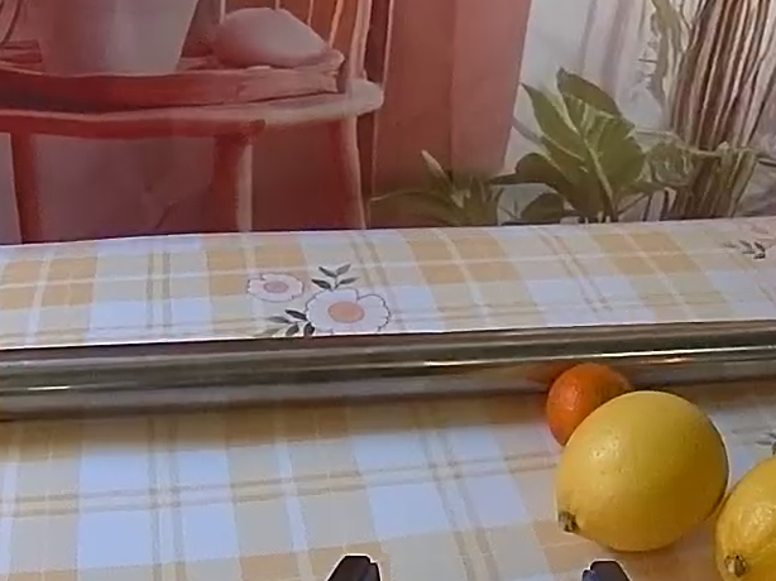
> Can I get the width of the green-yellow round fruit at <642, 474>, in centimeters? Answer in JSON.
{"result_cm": 5.9}
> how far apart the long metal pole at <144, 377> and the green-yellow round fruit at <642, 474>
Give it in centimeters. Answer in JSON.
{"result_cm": 18.8}
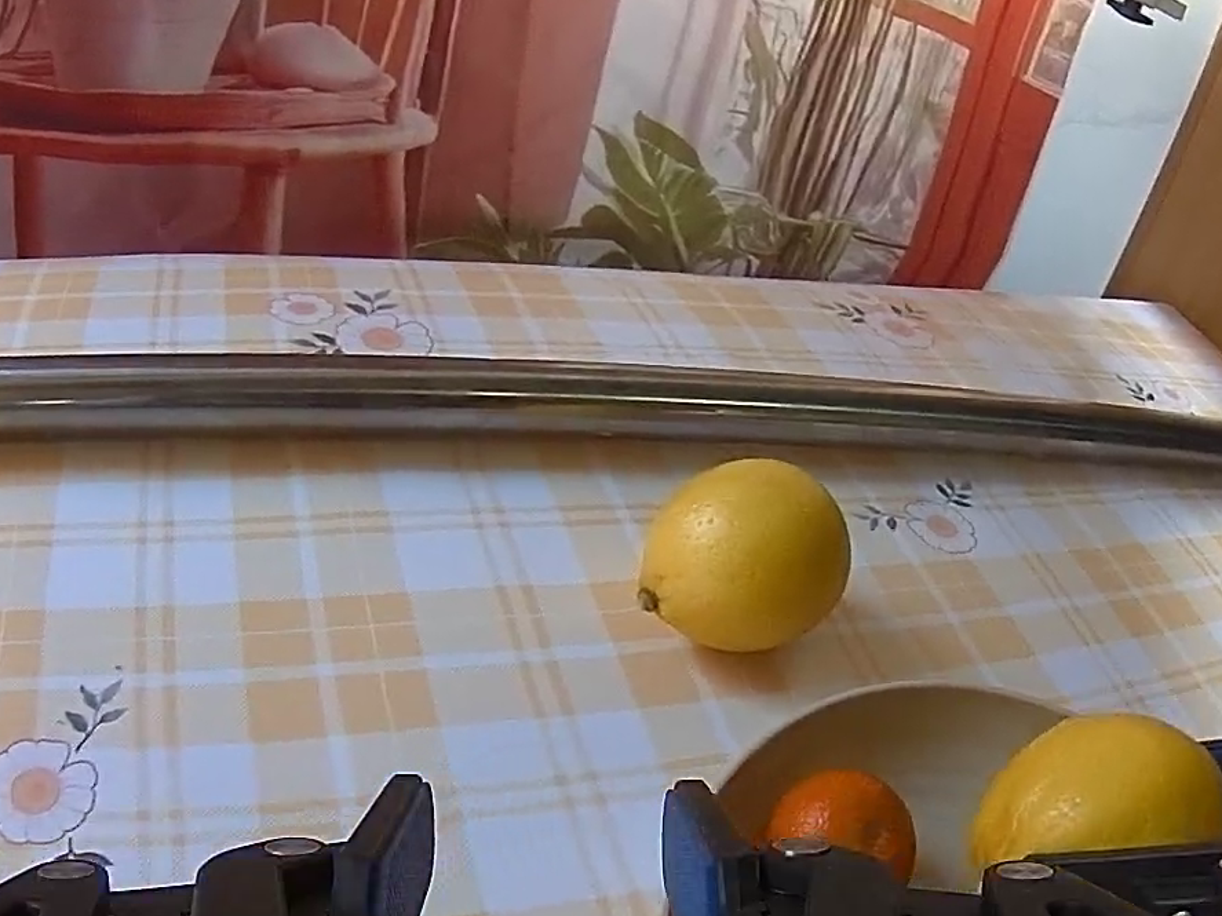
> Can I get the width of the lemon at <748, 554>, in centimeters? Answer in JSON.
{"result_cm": 5.6}
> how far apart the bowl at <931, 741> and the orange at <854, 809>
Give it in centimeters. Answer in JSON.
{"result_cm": 5.7}
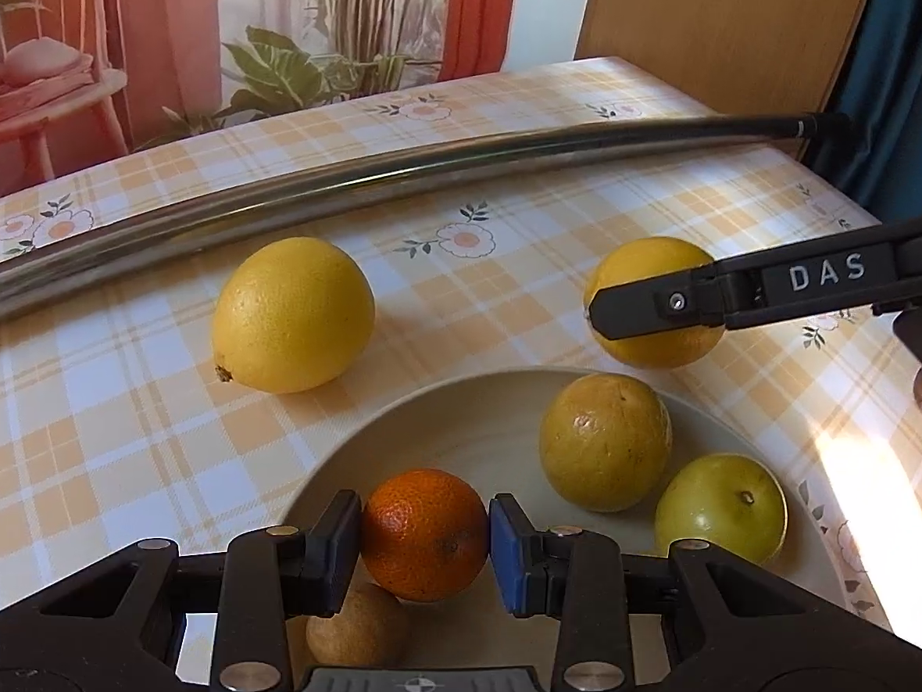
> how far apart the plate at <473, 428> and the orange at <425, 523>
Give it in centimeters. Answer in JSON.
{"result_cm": 7.2}
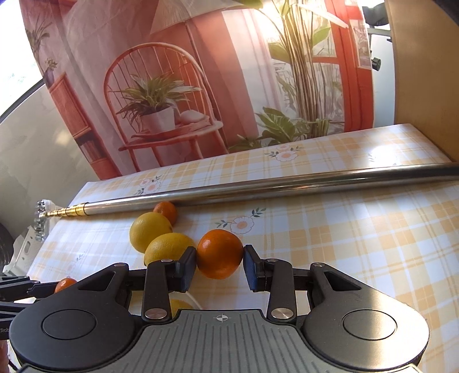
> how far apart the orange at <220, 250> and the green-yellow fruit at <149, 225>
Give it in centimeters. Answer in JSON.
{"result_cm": 15.4}
